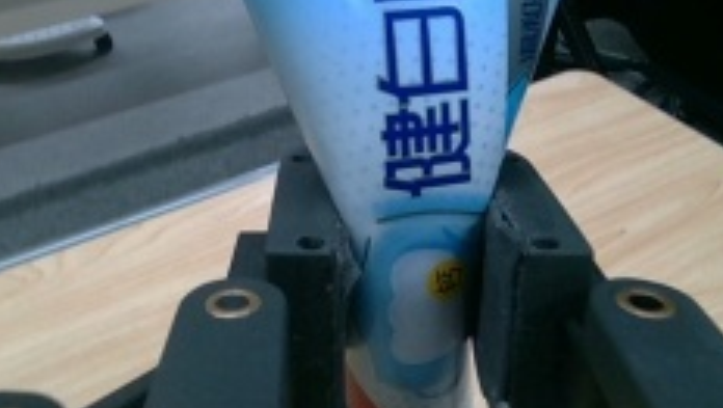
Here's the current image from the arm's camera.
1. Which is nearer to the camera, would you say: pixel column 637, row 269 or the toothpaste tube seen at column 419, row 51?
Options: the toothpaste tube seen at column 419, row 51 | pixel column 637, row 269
the toothpaste tube seen at column 419, row 51
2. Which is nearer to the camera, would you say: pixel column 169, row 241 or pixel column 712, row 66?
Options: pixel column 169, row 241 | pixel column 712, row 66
pixel column 169, row 241
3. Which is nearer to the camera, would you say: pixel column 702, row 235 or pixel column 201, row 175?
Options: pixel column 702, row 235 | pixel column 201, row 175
pixel column 702, row 235
